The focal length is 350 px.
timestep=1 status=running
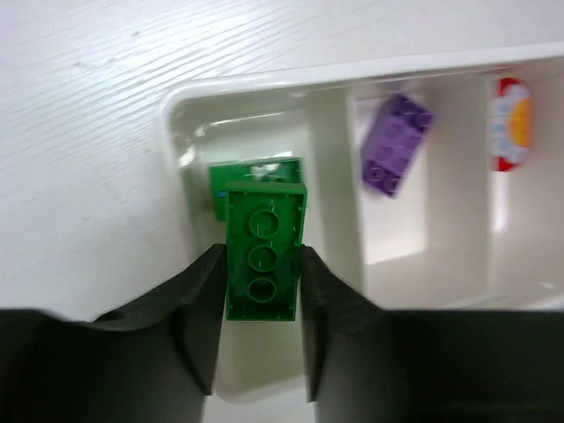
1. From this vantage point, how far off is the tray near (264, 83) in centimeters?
13.4 cm
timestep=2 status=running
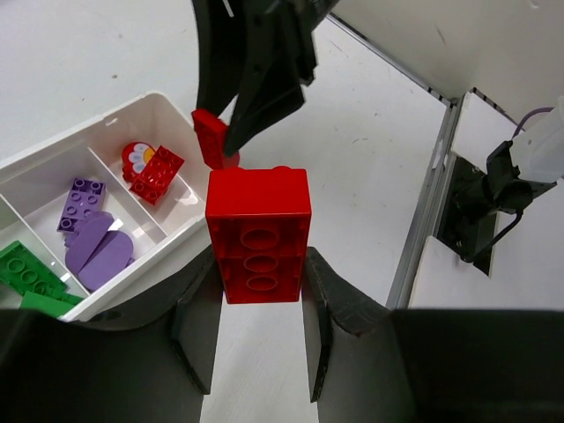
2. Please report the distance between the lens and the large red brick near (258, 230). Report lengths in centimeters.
11.6 cm
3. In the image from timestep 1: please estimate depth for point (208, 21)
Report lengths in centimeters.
20.9 cm
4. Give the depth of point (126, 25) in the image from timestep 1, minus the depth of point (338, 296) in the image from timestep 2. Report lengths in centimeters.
10.9 cm
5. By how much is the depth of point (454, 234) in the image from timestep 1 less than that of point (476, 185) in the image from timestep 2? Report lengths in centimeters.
30.7 cm
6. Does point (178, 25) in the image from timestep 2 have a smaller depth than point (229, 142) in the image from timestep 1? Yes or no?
no
